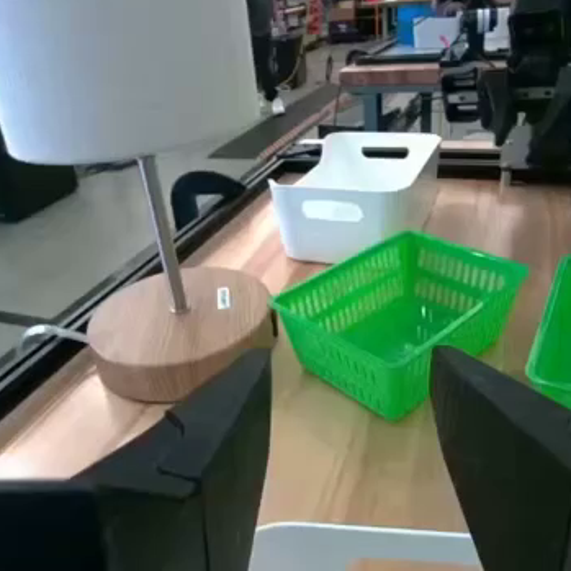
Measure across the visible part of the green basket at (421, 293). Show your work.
Real size ≈ 16.3 cm
Opposite edges: (311, 371), (517, 264)
Size in the image = √((517 − 311)² + (371 − 264)²) = 232 px
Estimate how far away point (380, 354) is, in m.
0.397
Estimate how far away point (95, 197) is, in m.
3.698
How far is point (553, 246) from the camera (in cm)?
52.7
